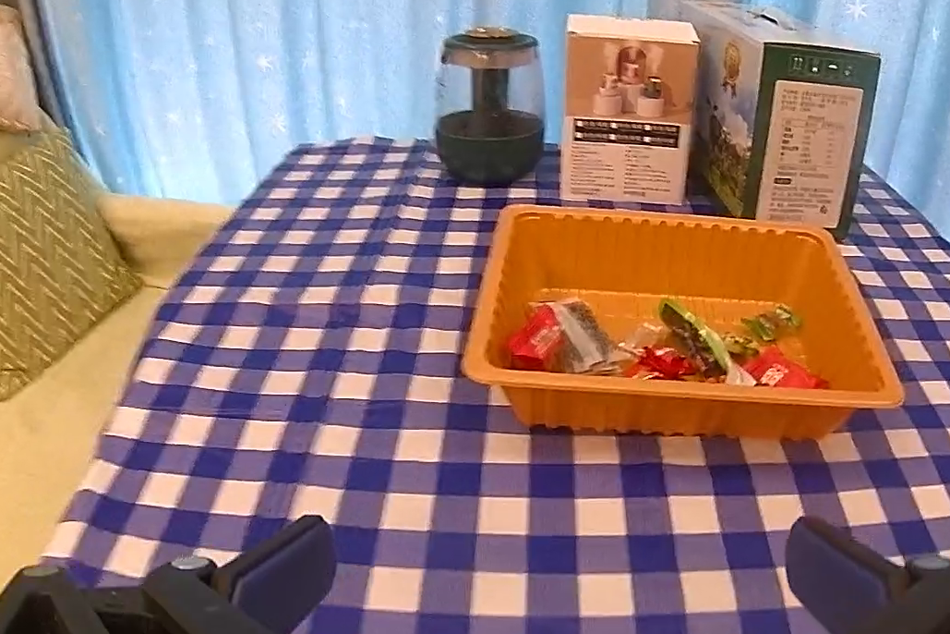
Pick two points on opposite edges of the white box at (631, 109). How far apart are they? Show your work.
Physical size ≈ 13.4 cm
Endpoints: (565, 106), (694, 112)
Size in the image = √((694 - 565)² + (112 - 106)²) = 129 px
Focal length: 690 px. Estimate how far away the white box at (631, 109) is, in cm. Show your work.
Depth = focal length × physical size / size in the image = 690 × 13.4 / 129 = 71.7 cm
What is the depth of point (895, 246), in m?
0.682
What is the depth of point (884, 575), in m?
0.094
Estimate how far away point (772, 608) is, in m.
0.346
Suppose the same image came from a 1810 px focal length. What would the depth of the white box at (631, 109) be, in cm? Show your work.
Depth = focal length × physical size / size in the image = 1810 × 13.4 / 129 = 188.0 cm
